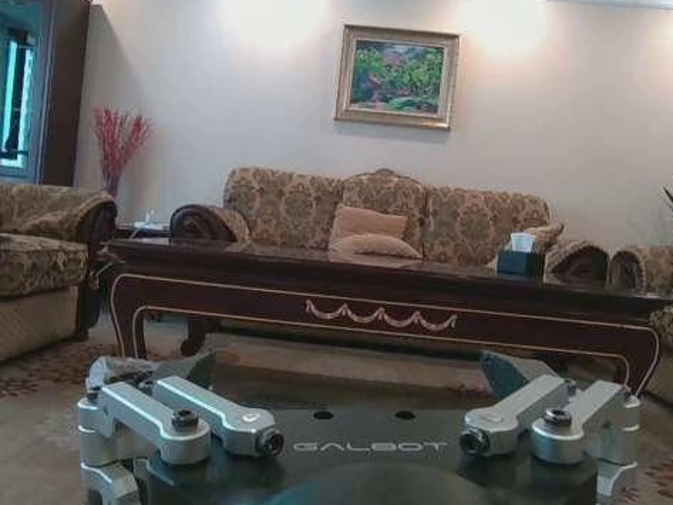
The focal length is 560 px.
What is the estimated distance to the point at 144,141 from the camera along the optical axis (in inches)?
151.65

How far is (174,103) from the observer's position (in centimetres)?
384.0

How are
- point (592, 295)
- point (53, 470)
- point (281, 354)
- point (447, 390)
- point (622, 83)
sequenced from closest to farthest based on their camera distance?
1. point (53, 470)
2. point (592, 295)
3. point (447, 390)
4. point (281, 354)
5. point (622, 83)

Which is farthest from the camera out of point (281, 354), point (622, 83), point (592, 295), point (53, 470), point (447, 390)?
point (622, 83)

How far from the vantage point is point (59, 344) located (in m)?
2.36

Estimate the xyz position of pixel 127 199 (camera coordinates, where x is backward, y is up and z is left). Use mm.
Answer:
(-3815, 367, 1453)

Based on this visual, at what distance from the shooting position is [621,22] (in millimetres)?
3739

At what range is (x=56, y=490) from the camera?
46.44 inches

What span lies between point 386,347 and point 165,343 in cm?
106.5

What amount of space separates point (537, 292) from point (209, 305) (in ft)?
3.23

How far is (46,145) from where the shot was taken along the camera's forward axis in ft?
11.50

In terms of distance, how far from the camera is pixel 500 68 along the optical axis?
3772mm

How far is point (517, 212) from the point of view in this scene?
3481 mm

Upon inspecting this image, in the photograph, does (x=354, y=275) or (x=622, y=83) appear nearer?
(x=354, y=275)

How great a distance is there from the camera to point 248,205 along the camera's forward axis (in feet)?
11.57

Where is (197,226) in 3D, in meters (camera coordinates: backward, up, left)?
(-2.937, 0.137, 0.741)

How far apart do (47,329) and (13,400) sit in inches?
20.59

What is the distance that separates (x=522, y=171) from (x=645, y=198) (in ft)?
2.75

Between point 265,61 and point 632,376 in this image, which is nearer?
point 632,376

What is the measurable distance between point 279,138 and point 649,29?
2.62 m

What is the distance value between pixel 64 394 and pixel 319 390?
2.906 feet

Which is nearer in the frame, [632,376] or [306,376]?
[632,376]

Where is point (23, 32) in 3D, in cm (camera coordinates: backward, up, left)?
(-349.1, 143.4, 203.3)
